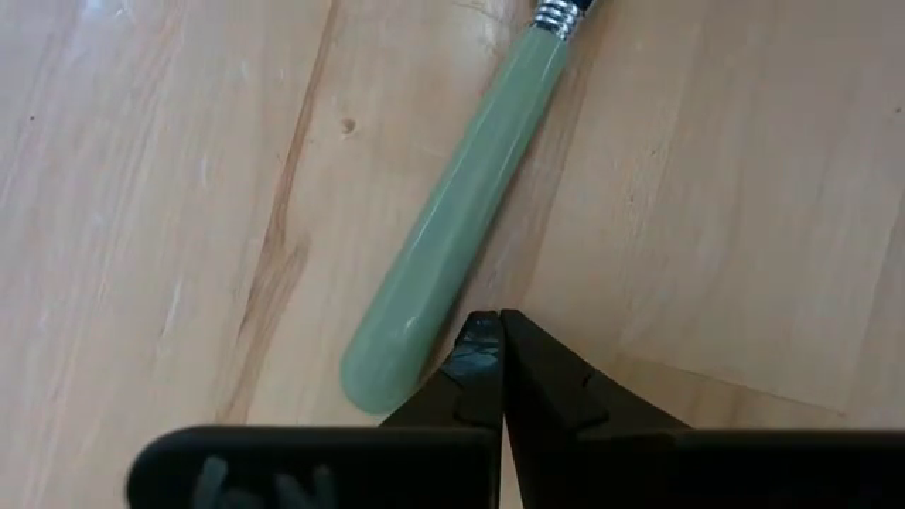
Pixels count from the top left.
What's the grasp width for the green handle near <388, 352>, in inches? Looks like 0.6 in.
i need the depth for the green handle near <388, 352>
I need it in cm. Roughly 10.1 cm.
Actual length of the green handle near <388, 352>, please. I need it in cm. I'd say 9.3 cm.
